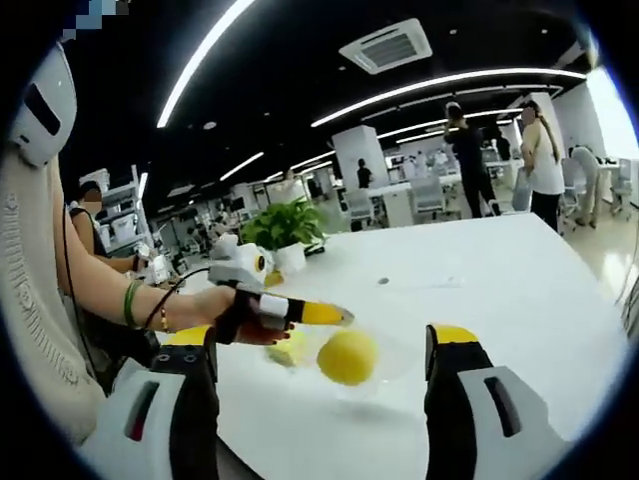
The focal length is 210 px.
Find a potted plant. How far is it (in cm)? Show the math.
Position in the image: (285, 227)
Opposite edges: (270, 250), (307, 202)
Size in the image = sqrt((307 - 270)^2 + (250 - 202)^2) = 61 px
True size ≈ 27.0 cm
Depth = focal length * true size / size in the image = 210 * 27.0 / 61 = 93.0 cm
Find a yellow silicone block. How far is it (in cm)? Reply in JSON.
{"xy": [290, 350], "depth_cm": 38.4}
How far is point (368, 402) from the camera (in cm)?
25.3
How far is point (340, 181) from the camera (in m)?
5.465
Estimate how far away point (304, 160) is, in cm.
551.2
